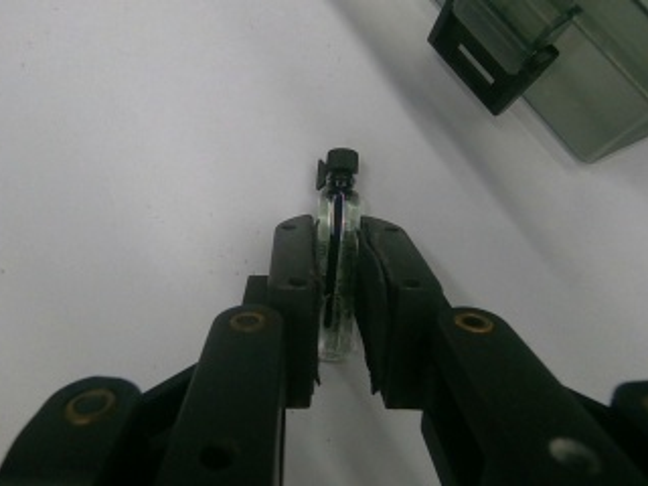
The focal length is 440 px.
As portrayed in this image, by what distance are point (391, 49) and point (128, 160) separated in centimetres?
7.7

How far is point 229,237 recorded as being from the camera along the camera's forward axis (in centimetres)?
11.3

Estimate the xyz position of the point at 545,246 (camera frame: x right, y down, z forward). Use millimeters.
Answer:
(55, 1, 112)

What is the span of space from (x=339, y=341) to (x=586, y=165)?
0.08 m

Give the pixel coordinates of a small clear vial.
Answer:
(335, 209)

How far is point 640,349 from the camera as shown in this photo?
109mm

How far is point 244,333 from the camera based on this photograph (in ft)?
0.22

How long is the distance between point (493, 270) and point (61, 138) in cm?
11.9

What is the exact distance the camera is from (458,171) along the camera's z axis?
0.12 metres

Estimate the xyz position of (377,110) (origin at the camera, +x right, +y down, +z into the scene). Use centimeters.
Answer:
(1.4, -3.5, 11.7)

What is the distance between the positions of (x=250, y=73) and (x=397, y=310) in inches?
3.11

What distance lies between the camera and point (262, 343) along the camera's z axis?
6.5 centimetres

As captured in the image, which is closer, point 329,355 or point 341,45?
point 329,355

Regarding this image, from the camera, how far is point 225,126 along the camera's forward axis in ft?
0.38

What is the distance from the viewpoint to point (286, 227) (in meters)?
0.10

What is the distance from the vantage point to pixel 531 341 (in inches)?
4.32
